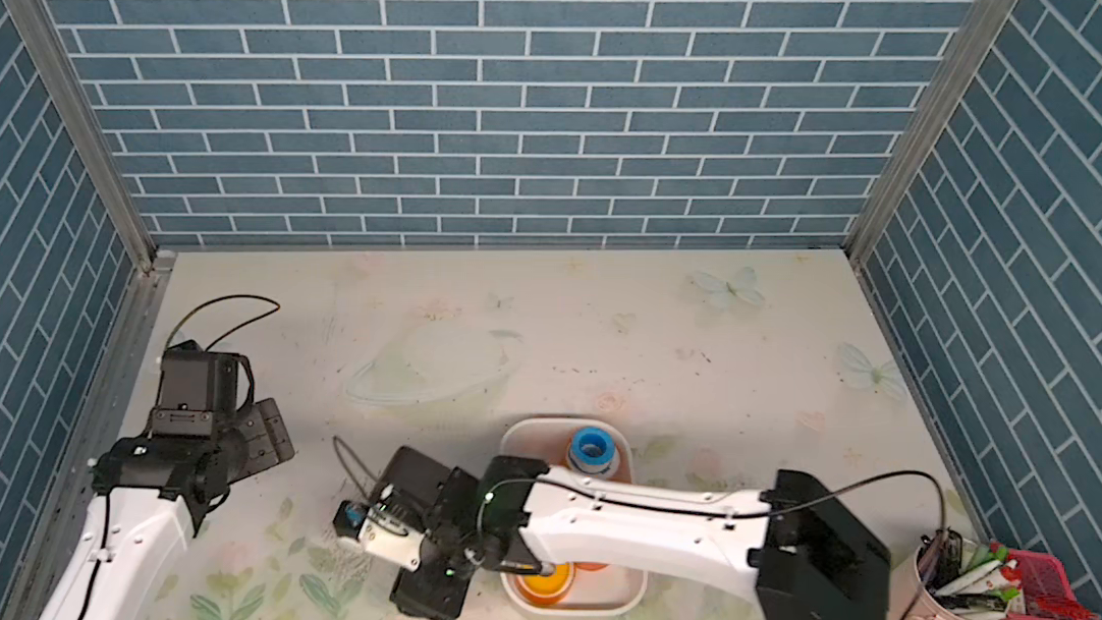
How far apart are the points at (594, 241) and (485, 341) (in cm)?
28.9
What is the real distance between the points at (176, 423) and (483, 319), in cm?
59.1
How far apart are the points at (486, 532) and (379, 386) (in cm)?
52.2
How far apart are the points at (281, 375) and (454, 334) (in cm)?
26.2
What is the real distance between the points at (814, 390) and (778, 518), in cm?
61.2
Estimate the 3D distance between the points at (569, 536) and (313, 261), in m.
0.789
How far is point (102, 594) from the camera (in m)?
0.473
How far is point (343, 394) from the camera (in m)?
1.058
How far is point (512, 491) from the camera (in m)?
0.601
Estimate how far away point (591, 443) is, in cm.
94.3
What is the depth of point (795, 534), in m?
0.537
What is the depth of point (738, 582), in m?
0.486
